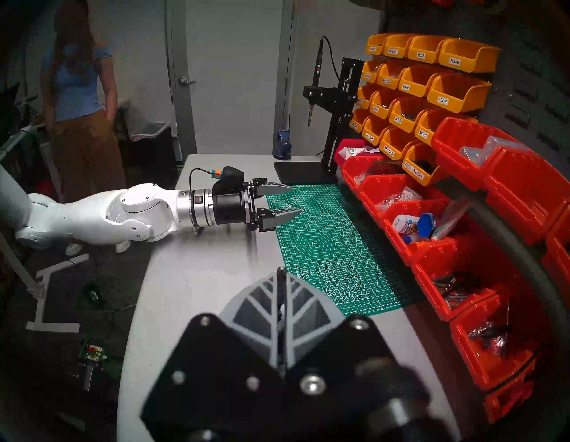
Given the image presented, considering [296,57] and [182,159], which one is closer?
[296,57]

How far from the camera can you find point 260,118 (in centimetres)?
219.1

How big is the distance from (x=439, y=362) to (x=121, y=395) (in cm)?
49.7

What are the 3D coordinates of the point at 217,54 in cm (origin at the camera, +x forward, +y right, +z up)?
(174.3, -57.3, 147.4)

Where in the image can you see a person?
(80, 92)

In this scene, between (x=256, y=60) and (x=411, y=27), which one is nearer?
(x=411, y=27)

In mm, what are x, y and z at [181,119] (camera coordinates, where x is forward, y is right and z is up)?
(2064, -1008, 1011)

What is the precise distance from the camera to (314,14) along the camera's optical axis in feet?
4.229

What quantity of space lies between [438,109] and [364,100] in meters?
0.260

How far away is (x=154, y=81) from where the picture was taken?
1.805 meters

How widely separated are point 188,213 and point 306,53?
5.785 ft

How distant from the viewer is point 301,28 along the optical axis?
1577mm

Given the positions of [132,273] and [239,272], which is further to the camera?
[132,273]

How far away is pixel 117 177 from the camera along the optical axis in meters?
1.259

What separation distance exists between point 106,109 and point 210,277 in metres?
1.302

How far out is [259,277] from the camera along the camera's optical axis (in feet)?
1.370

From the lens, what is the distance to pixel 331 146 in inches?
29.11

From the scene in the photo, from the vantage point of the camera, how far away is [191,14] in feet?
4.859
